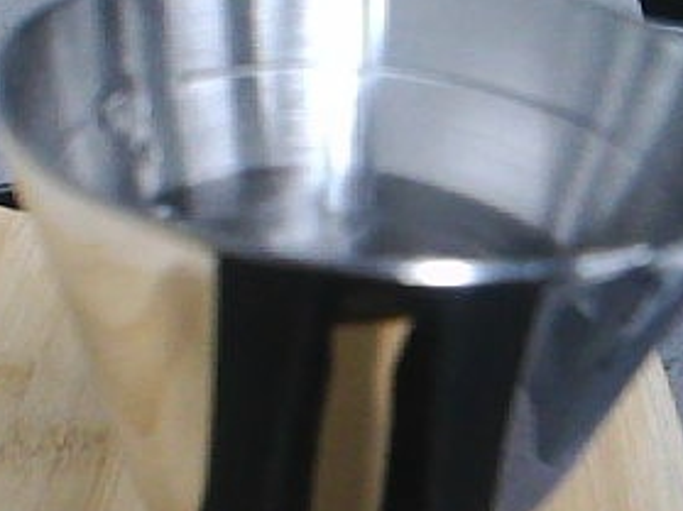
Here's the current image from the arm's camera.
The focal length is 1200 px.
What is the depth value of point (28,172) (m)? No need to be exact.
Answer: 0.09 metres
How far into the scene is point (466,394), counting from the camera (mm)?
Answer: 72 millimetres
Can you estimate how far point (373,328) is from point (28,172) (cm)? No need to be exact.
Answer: 4 centimetres
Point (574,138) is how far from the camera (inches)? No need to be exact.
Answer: 5 inches
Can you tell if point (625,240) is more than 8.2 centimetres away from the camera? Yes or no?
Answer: Yes
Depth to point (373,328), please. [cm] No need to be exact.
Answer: 7 centimetres
